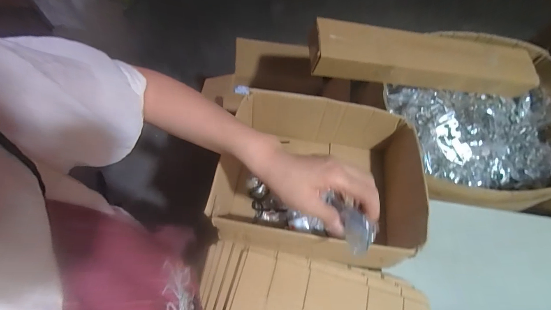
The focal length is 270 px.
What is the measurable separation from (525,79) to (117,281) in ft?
2.899

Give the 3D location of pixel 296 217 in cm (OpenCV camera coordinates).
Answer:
(3.9, 11.4, 49.8)

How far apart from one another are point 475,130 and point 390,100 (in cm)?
19.5

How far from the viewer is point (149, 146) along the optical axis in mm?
1434

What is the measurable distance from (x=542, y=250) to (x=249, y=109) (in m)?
0.635

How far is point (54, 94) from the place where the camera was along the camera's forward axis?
242 millimetres

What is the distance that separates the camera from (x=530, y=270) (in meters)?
0.531

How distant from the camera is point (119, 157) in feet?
1.083

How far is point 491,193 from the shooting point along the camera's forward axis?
0.543 meters

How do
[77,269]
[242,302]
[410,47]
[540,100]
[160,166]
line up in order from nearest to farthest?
[77,269] → [242,302] → [410,47] → [540,100] → [160,166]

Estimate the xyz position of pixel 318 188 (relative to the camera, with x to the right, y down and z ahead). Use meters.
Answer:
(0.049, 0.038, 0.312)

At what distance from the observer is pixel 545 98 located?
70.4 centimetres

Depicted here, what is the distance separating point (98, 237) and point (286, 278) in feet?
1.057

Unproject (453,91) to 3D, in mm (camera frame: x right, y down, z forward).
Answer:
(435, -154, 668)

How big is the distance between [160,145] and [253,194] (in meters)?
1.085

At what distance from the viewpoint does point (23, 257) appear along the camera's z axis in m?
0.158

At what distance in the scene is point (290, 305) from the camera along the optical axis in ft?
1.460

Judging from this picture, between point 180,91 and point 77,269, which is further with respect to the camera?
point 180,91

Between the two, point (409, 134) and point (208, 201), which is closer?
point (208, 201)

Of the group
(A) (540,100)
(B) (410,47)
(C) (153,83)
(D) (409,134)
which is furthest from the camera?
(A) (540,100)

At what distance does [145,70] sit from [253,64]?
600 mm

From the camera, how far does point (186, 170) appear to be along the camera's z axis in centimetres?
145.4
